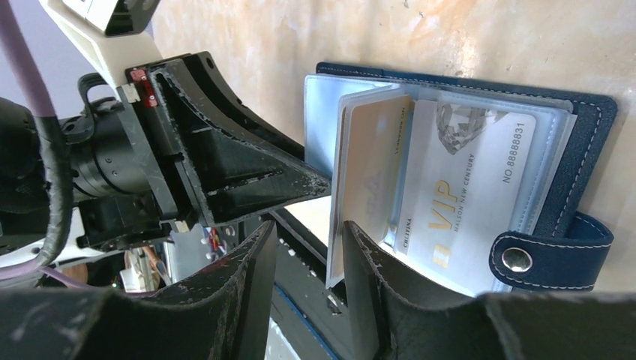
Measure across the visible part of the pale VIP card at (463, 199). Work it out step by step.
Actual size ≈ 5.4 cm
Edge pixels: (404, 190), (513, 207)
Apparent size = √((513 - 404)² + (207 - 190)²) = 110 px
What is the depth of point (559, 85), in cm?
11.9
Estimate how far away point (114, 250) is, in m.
0.389
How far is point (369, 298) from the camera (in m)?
0.078
